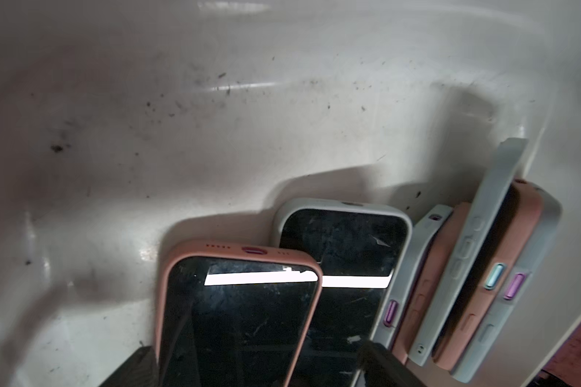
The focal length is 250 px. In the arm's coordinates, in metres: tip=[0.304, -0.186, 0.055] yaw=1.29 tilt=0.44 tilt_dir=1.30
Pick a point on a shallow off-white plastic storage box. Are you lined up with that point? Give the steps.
Shallow off-white plastic storage box: pixel (117, 128)
Going straight down, the gripper lands at: (237, 309)
Error right in the image ≈ -0.033 m
Error up in the image ≈ 0.076 m
Image right, in the arm's axes = (cos(yaw), sin(yaw)) = (cos(1.29), sin(1.29)) = (0.277, 0.961)
Image up, in the arm's axes = (-sin(yaw), cos(yaw)) = (-0.961, 0.277)
Move = error right · image right + error up · image up = -0.033 · (0.277, 0.961) + 0.076 · (-0.961, 0.277) = (-0.082, -0.011) m
Goal = tip + move = (0.304, -0.186) + (-0.082, -0.011) = (0.222, -0.197) m
Distance to move = √((-0.082)² + (-0.011)²) = 0.083 m
Lined up (within 0.02 m)? 0.083 ≥ 0.02, so no
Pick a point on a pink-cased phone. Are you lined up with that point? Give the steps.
Pink-cased phone: pixel (530, 204)
Going straight down, the gripper lands at: (237, 309)
Error right in the image ≈ 0.178 m
Error up in the image ≈ 0.028 m
Image right, in the arm's axes = (cos(yaw), sin(yaw)) = (cos(1.29), sin(1.29)) = (0.277, 0.961)
Image up, in the arm's axes = (-sin(yaw), cos(yaw)) = (-0.961, 0.277)
Move = error right · image right + error up · image up = 0.178 · (0.277, 0.961) + 0.028 · (-0.961, 0.277) = (0.022, 0.179) m
Goal = tip + move = (0.304, -0.186) + (0.022, 0.179) = (0.326, -0.007) m
Distance to move = √(0.022² + 0.179²) = 0.180 m
Lined up (within 0.02 m)? 0.180 ≥ 0.02, so no
